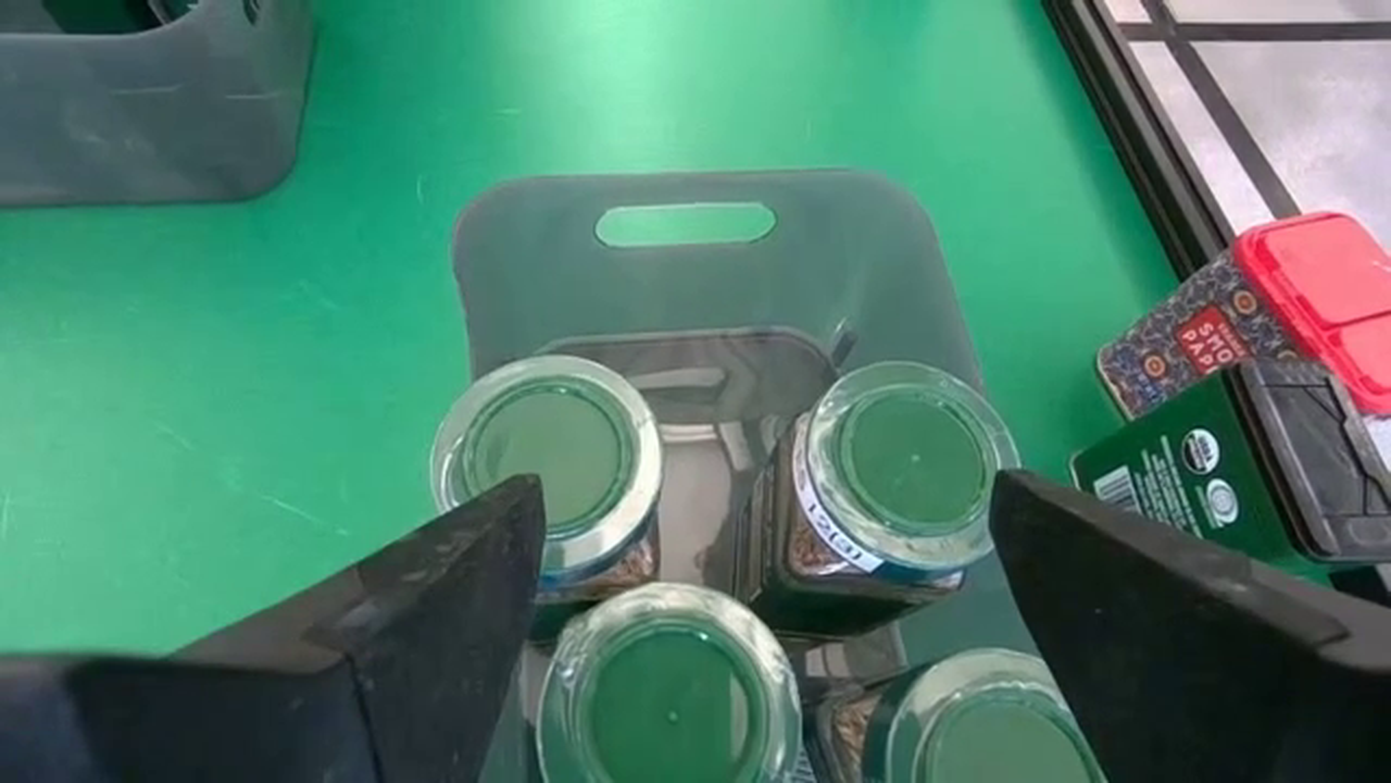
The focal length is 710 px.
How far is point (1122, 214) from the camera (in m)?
0.33
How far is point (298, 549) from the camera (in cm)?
23.2
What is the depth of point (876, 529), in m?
0.14
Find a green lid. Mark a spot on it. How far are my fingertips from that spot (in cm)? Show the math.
Where the fingertips would meet: at (757, 513), depth ~ 10.9 cm
Green lid: at (553, 420), depth ~ 13.9 cm
Ahead = object depth - fingertip depth = 13.9 - 10.9 = 3.0 cm
Right of the fingertips ~ -3.7 cm
Down from the fingertips ~ -1.3 cm
Total distance = sqrt(ahead**2 + right**2 + down**2) = sqrt(3.0**2 + (-3.7)**2 + (-1.3)**2) = 4.9 cm
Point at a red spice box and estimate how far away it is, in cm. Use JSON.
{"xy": [1287, 301], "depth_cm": 21.3}
